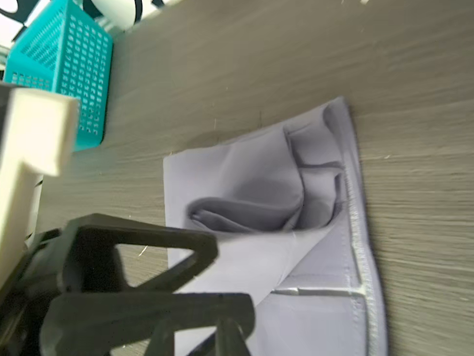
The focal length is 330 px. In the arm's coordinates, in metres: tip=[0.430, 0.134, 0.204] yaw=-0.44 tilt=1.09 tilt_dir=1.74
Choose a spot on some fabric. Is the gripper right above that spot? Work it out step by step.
Fabric: pixel (271, 188)
Going straight down, the gripper lands at: (405, 300)
Offset right in the image ≈ -0.092 m
Offset up in the image ≈ 0.085 m
Image right, in the arm's axes = (cos(yaw), sin(yaw)) = (cos(-0.44), sin(-0.44)) = (0.905, -0.426)
Image up, in the arm's axes = (-sin(yaw), cos(yaw)) = (0.426, 0.905)
Move = offset right × image right + offset up × image up = -0.092 × (0.905, -0.426) + 0.085 × (0.426, 0.905) = (-0.047, 0.116) m
Goal = tip + move = (0.430, 0.134) + (-0.047, 0.116) = (0.383, 0.250) m
Distance to move = √((-0.047)² + 0.116²) = 0.125 m
Lined up (within 0.02 m)? 0.125 ≥ 0.02, so no
